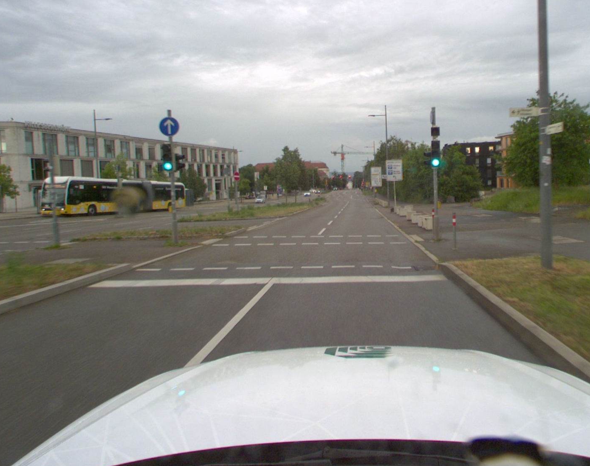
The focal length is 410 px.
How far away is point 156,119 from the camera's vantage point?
12715 millimetres

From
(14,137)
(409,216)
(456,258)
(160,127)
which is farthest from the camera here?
(14,137)

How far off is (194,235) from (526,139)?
19.7m

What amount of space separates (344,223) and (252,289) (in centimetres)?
1471

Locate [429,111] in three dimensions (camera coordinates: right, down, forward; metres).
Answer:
(4.22, -3.71, 11.86)

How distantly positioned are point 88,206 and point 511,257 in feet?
122

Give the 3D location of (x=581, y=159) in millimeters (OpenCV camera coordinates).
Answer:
(17200, -4250, 21930)

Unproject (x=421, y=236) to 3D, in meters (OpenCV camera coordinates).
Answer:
(4.45, 0.13, 13.70)

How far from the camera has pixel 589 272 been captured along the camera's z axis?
20.2 feet

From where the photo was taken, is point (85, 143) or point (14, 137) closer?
point (14, 137)

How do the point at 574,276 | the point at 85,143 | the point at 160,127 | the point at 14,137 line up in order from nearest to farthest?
the point at 574,276, the point at 160,127, the point at 14,137, the point at 85,143

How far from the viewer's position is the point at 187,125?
42.6 ft

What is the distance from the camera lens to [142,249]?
41.1 ft

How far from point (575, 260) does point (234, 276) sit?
6622mm

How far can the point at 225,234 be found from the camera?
15.6 m

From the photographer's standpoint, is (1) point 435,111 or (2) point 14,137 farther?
(2) point 14,137

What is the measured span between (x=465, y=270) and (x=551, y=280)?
1.55 m

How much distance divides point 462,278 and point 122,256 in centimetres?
821

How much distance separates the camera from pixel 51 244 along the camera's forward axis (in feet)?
45.0

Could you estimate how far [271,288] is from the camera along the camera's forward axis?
270 inches

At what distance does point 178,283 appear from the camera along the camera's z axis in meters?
7.64

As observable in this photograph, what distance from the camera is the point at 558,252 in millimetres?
8612

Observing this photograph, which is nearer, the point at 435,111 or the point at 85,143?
the point at 435,111
